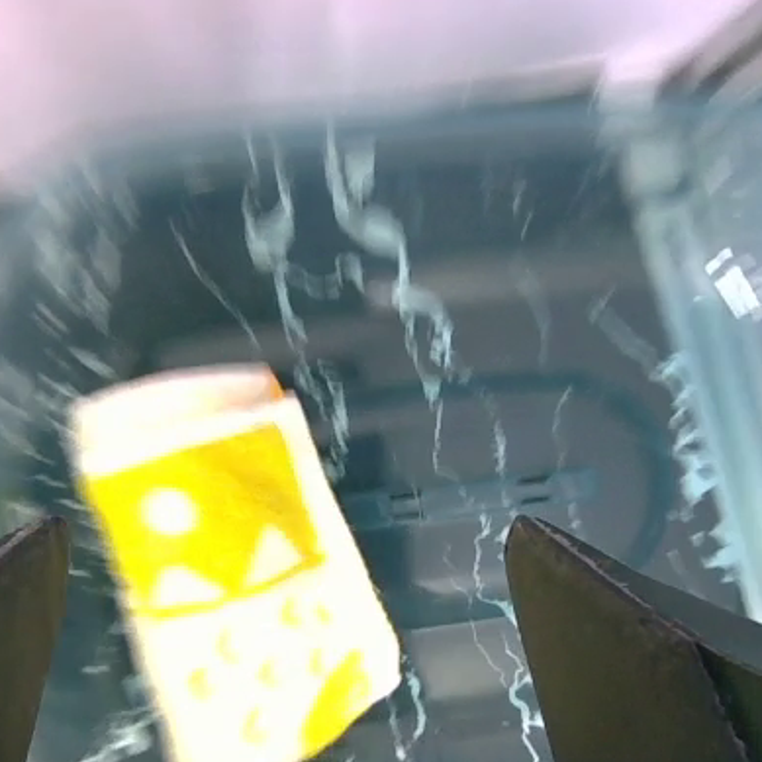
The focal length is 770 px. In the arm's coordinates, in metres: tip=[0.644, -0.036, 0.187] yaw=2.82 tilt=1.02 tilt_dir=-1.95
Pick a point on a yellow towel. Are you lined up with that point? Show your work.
Yellow towel: at (261, 639)
Spot straight below the gripper: (261, 543)
Gap right in the picture ~ 0.000 m
Gap up in the picture ~ -0.031 m
Picture right, in the arm's axes = (cos(yaw), sin(yaw)) = (cos(2.82), sin(2.82)) = (-0.949, 0.316)
Picture up, in the arm's axes = (-sin(yaw), cos(yaw)) = (-0.316, -0.949)
Move = gap right * picture right + gap up * picture up = 0.000 * (-0.949, 0.316) + (-0.031) * (-0.316, -0.949) = (0.010, 0.029) m
Goal = tip + move = (0.644, -0.036) + (0.010, 0.029) = (0.654, -0.007) m
Distance to move = sqrt(0.010**2 + 0.029**2) = 0.031 m
Lined up (within 0.02 m)? 0.031 >= 0.02, so no
